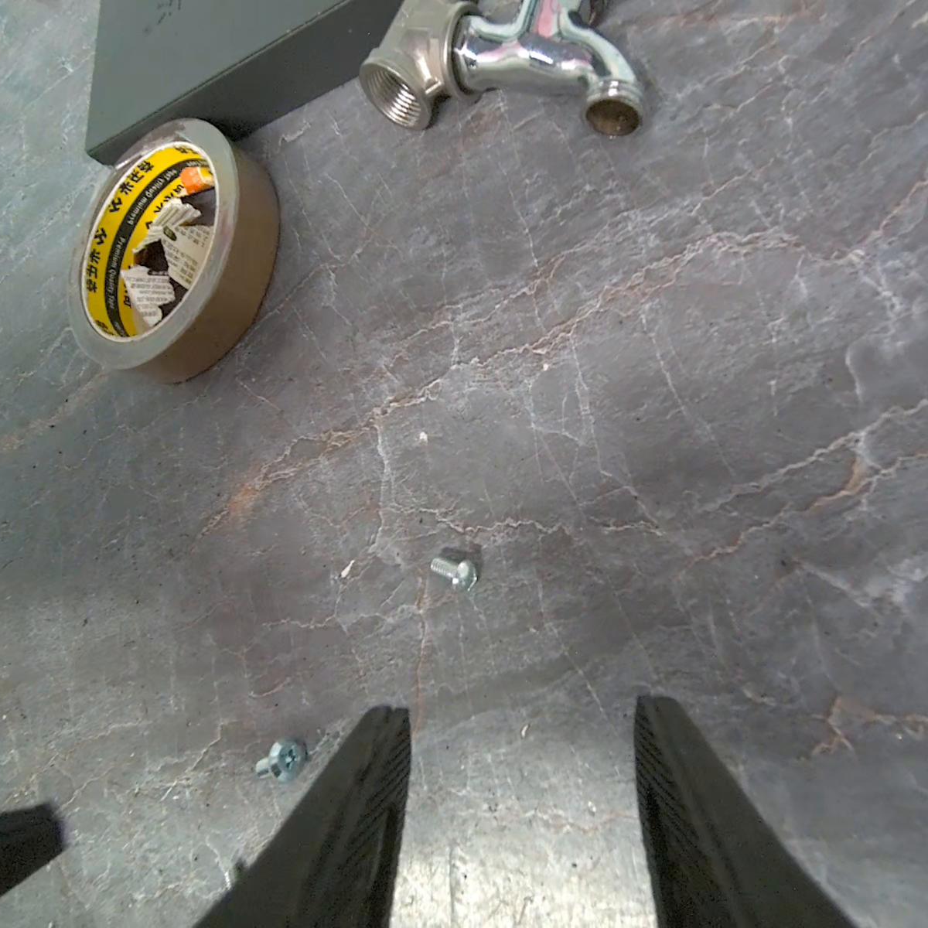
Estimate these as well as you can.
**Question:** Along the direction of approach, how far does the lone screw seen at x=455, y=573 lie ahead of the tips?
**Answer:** 2.3 inches.

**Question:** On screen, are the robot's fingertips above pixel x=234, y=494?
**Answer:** No.

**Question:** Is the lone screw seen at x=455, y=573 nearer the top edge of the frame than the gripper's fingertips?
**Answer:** Yes.

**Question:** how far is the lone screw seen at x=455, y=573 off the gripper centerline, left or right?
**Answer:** 0.8 inches left.

